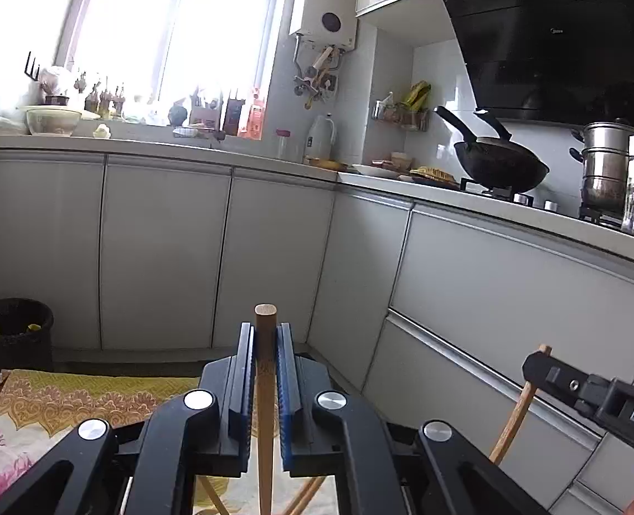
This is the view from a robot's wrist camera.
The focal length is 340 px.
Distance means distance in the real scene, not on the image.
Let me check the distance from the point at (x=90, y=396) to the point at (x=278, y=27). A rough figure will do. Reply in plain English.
Straight-line distance, the point at (x=90, y=396) to the point at (x=278, y=27): 71in.
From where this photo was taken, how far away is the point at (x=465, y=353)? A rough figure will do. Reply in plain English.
The point at (x=465, y=353) has a depth from the camera of 31in.
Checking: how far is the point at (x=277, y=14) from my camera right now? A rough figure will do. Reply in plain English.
Along the camera's viewing axis, the point at (x=277, y=14) is 59in out.
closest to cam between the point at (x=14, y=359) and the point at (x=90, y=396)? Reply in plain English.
In this photo, of the point at (x=14, y=359) and the point at (x=90, y=396), the one closer to the camera is the point at (x=90, y=396).
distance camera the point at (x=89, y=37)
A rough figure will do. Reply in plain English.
Looking through the camera, the point at (x=89, y=37) is about 45in away.
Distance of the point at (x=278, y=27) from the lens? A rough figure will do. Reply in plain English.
The point at (x=278, y=27) sits 59in from the camera.
